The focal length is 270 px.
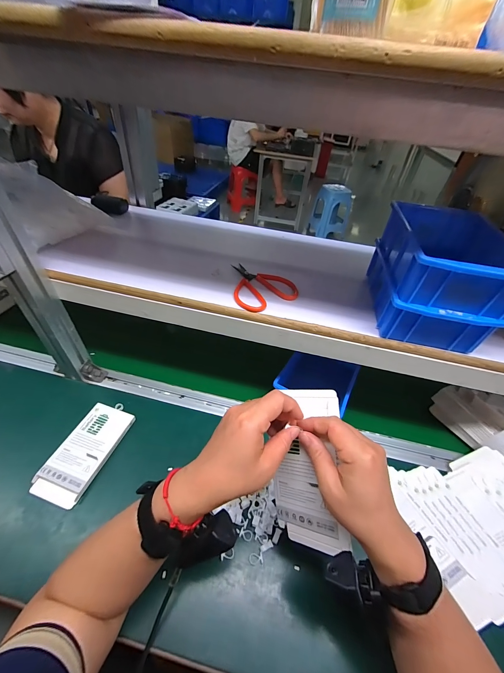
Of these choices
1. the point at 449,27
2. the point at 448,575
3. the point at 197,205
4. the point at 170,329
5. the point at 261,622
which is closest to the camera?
the point at 449,27

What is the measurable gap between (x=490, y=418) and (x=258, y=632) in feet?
1.612

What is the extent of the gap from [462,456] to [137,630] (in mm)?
545

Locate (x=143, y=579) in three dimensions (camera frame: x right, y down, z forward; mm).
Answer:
(-116, 258, 289)

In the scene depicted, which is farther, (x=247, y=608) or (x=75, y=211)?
(x=75, y=211)

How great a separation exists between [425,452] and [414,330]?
291 mm

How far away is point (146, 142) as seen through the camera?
1.902 ft

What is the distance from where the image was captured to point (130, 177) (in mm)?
598

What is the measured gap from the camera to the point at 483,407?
0.498 metres

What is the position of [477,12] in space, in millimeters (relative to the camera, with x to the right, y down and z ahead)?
(171, -247, 207)

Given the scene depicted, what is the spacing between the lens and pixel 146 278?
2.167 ft

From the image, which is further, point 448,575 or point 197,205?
point 197,205

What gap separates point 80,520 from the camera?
387mm

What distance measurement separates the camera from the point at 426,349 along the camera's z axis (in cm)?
37.3

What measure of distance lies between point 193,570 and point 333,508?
233 millimetres

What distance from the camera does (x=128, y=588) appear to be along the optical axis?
0.282 meters

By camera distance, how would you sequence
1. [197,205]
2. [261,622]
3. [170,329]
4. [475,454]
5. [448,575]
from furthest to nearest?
[197,205], [170,329], [475,454], [448,575], [261,622]

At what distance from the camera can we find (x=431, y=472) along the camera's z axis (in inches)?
17.99

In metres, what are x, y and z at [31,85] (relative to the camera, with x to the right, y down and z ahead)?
(-0.292, -0.333, 0.361)

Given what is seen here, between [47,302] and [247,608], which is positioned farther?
[47,302]

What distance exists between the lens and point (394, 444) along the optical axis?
50.7 cm

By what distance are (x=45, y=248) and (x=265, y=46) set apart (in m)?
0.460

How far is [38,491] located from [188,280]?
51.9cm
